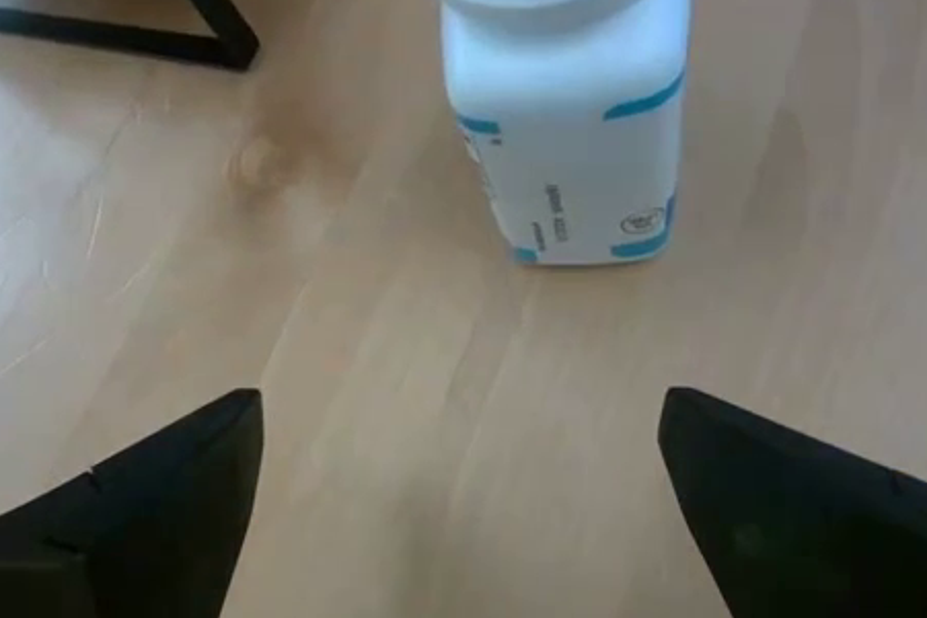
Input: How much do the fingers need to go left or right to get in line with the white bottle located at 568,99? A rough figure will do. Write numbers in words.
Output: right by fourteen millimetres
Input: In image space from the wrist cam, does the gripper go up or down toward the white bottle located at 568,99?
Output: up
Input: The white bottle located at 568,99 — depth? A rough figure will do. Write numbers in words.
Output: ninety-five millimetres
